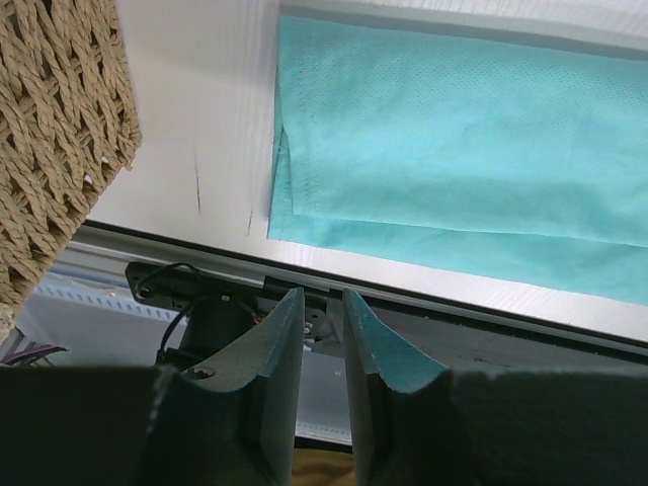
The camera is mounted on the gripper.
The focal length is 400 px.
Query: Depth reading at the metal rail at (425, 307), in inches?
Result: 15.4
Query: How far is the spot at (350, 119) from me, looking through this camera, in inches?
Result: 9.0
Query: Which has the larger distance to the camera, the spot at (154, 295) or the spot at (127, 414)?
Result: spot at (154, 295)
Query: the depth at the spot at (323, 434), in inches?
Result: 31.0
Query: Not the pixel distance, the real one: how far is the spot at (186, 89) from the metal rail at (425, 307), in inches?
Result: 11.2
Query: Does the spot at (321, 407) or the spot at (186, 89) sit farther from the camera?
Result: spot at (321, 407)
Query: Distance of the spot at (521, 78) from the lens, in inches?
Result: 7.6
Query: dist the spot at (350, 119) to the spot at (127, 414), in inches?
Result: 8.6
